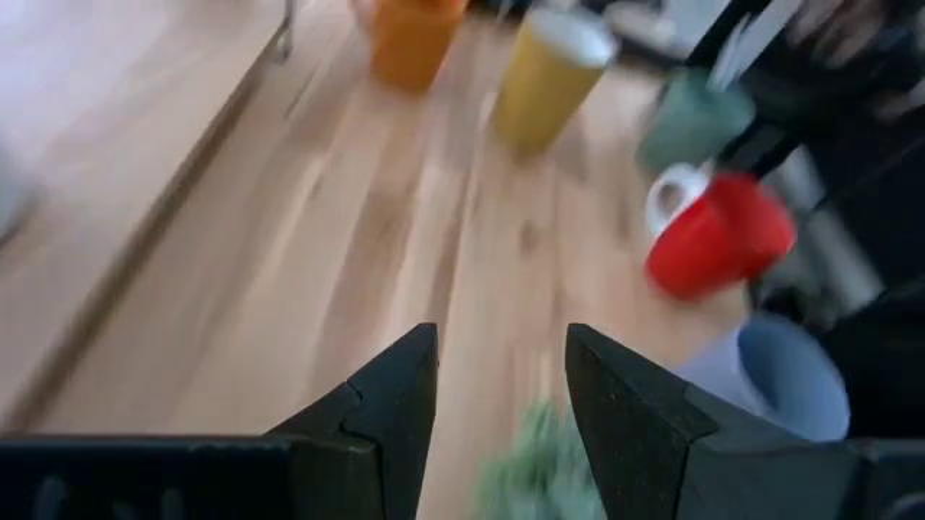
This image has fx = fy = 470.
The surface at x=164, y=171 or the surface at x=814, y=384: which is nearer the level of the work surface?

It's the surface at x=164, y=171.

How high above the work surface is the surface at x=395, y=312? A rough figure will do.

It's 0 cm up.

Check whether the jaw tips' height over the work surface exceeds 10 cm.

yes

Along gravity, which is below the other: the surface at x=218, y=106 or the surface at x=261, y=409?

It's the surface at x=261, y=409.

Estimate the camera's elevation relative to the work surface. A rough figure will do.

It's 31 cm up.

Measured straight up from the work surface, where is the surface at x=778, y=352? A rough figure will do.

Its height is 8 cm.

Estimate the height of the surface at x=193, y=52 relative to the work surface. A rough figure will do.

Its height is 5 cm.

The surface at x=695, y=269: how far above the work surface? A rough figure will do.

Its height is 5 cm.

